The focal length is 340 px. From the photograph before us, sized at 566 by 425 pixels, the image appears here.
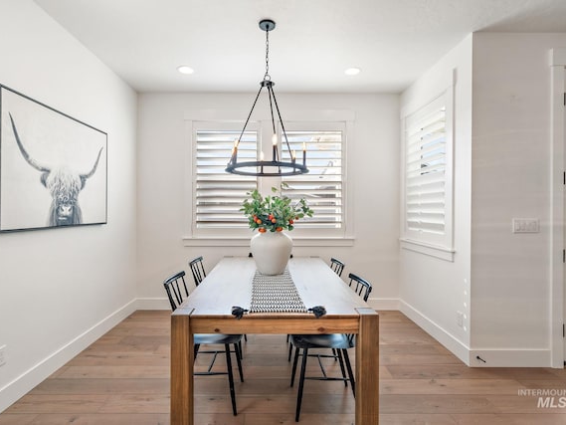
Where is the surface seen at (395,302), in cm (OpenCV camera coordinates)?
(139, 111, 431)

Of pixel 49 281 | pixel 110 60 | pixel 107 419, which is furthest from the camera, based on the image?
pixel 110 60

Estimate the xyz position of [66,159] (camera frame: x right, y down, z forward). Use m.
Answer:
(-1.74, -0.42, 2.69)

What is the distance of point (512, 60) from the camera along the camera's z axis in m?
2.84

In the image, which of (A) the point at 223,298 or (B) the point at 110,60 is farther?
(B) the point at 110,60

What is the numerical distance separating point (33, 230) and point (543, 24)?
4.07 m

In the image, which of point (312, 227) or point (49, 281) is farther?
point (312, 227)

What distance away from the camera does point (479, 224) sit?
2.85 m

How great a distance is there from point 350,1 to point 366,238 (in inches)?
105

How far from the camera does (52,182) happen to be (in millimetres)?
2516

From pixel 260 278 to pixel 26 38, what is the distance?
91.9 inches

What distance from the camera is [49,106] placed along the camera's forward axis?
248 centimetres

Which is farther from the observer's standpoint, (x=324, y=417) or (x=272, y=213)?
(x=272, y=213)

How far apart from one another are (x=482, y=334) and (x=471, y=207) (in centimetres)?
104

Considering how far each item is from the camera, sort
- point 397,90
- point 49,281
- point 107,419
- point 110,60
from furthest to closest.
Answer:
point 397,90, point 110,60, point 49,281, point 107,419

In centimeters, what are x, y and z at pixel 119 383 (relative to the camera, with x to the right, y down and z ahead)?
(-118, 124, 244)

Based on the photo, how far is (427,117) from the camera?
3.60m

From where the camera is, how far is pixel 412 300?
3.96 m

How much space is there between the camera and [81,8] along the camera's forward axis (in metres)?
2.40

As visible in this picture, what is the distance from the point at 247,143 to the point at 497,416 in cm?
344

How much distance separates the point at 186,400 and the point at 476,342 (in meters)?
2.35

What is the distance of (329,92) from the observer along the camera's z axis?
419cm

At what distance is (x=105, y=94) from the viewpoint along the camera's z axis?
339 centimetres
